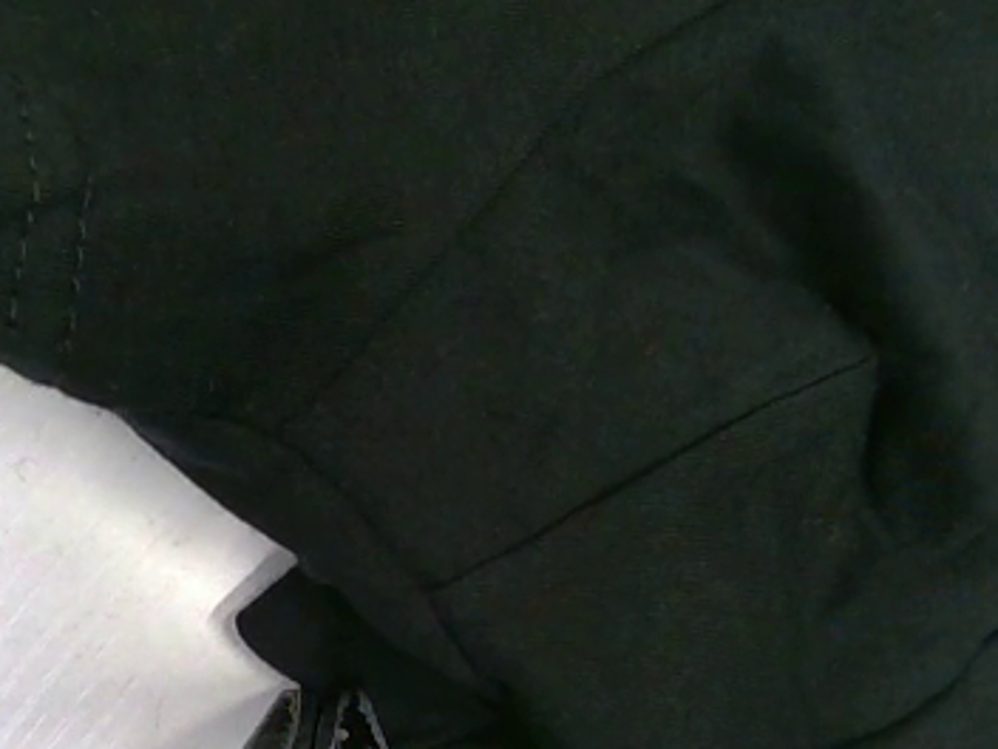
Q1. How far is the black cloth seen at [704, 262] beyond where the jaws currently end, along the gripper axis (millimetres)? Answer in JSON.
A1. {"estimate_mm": 36}

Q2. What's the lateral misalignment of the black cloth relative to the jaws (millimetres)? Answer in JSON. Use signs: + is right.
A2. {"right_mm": 48}

